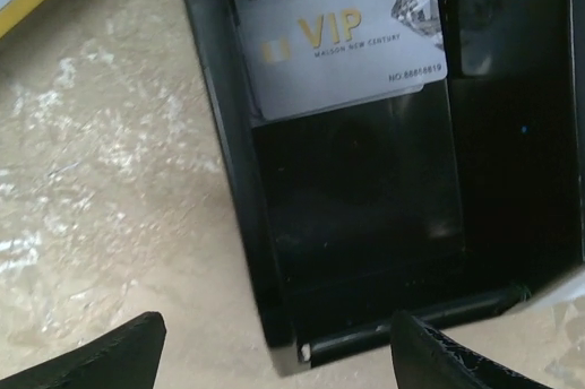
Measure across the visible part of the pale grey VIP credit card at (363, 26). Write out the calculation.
True size ≈ 8.9 cm
Edge pixels: (243, 49), (438, 12)
Size in the image = √((438 − 243)² + (49 − 12)²) = 198 px
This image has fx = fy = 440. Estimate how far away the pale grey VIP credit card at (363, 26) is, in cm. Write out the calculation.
Distance from the camera = focal length × true size / size in the image = 440 × 8.9 / 198 = 19.8 cm
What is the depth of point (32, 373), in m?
0.089
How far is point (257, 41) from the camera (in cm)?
18.3
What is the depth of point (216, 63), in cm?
11.7
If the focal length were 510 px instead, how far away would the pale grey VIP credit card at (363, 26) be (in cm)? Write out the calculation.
Distance from the camera = focal length × true size / size in the image = 510 × 8.9 / 198 = 22.9 cm
